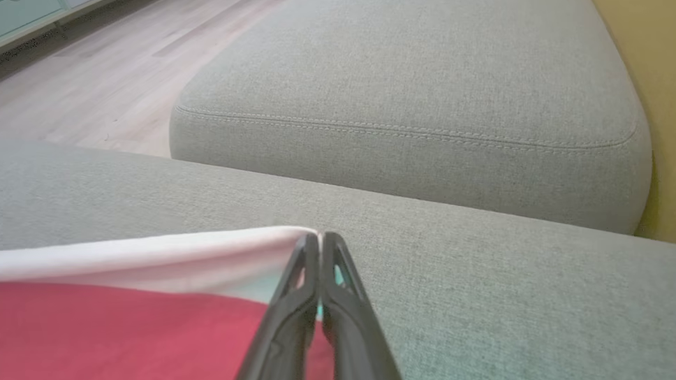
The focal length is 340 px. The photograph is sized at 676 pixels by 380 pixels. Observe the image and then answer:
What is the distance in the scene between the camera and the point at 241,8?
2.031 meters

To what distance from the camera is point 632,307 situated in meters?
0.151

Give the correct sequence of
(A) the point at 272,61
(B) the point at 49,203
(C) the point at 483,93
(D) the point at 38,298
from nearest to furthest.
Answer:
(D) the point at 38,298 → (B) the point at 49,203 → (C) the point at 483,93 → (A) the point at 272,61

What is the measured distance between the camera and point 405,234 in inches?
7.72

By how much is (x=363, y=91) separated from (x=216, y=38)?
157.6cm

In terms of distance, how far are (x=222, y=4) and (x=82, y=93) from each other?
44.34 inches

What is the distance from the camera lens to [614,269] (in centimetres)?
17.2

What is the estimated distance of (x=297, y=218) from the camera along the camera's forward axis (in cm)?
21.3

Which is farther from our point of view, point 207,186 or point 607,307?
point 207,186

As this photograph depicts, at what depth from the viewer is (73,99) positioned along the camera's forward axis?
1.341 meters

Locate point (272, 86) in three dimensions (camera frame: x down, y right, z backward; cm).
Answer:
(-12.0, -7.7, -40.8)

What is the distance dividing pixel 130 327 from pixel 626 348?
0.207 m

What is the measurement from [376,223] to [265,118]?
238mm

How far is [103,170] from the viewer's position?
0.917 ft

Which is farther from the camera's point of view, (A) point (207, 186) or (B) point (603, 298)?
(A) point (207, 186)

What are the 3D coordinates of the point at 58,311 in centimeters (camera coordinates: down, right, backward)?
(5.7, -13.2, -14.8)

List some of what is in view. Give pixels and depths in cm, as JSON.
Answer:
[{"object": "garment", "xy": [43, 351], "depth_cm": 13.4}]

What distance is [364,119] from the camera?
361mm
